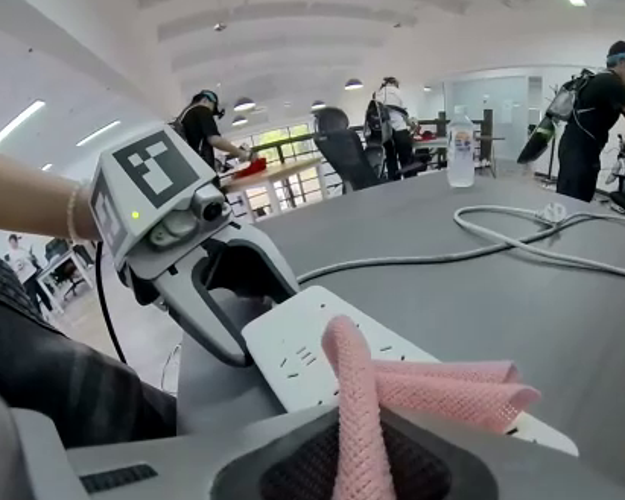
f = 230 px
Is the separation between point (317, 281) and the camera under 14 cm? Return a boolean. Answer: False
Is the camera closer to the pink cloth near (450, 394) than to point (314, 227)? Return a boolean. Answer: True
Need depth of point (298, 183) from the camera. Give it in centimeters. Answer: Somewhere near 367.8 cm.
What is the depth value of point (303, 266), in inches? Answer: 12.6 in.
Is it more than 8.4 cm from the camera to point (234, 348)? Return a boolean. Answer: True
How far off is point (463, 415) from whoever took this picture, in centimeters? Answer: Its depth is about 8.0 cm.
